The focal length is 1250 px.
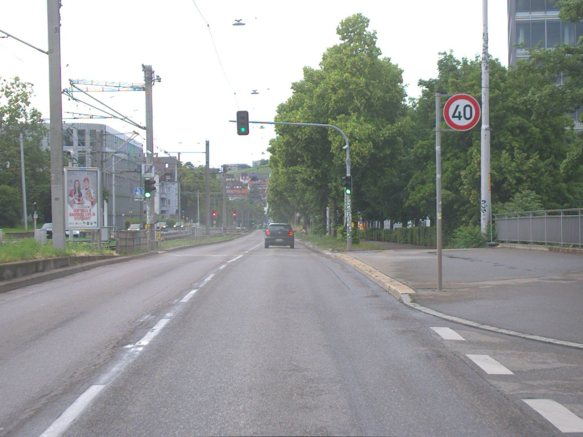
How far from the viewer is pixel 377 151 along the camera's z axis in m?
56.7

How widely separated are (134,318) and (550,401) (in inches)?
307

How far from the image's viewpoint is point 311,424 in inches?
340

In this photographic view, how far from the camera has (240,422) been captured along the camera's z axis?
8761mm

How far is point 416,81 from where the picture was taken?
6191 centimetres

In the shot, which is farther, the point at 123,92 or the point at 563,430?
the point at 123,92

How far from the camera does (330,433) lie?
27.3 feet

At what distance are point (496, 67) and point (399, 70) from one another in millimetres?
11657

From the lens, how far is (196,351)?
42.7 feet

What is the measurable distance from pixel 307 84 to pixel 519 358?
5134 centimetres

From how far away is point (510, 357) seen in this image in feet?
42.1

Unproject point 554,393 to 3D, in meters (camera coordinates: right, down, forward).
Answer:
(2.17, 1.44, 10.33)

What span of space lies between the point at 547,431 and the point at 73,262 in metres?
22.2

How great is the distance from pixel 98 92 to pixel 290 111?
1156 cm

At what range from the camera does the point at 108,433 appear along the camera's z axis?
8.18 meters

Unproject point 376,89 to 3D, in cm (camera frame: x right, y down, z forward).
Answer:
(406, -613, 5948)

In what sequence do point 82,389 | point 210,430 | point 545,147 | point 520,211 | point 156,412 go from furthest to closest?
point 545,147 > point 520,211 > point 82,389 > point 156,412 > point 210,430

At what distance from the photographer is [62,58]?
32.7m

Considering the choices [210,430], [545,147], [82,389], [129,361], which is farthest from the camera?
[545,147]

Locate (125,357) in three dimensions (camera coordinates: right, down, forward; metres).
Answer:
(-1.63, 1.36, 12.23)

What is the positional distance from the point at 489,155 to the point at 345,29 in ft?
41.0

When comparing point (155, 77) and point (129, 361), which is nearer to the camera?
point (129, 361)

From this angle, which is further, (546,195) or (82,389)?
(546,195)
